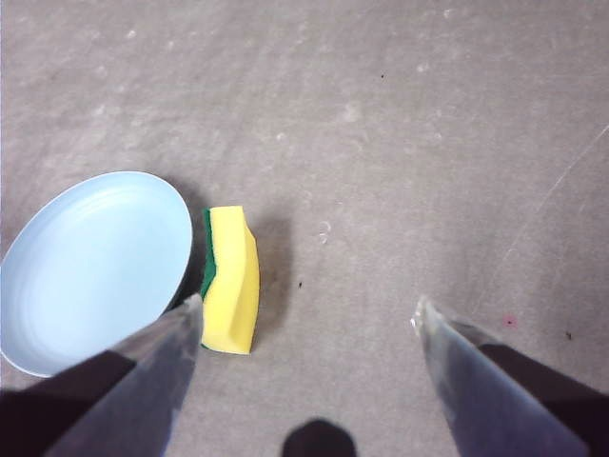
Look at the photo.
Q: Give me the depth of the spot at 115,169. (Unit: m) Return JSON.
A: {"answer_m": 0.471}
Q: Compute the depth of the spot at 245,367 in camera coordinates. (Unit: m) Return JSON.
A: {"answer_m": 0.330}
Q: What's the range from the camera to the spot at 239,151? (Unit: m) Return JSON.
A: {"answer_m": 0.441}
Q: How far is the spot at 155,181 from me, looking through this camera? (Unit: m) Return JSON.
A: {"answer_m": 0.412}
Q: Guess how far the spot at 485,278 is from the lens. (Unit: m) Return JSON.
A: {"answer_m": 0.320}
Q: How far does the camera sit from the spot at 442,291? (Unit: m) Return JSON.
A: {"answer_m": 0.322}
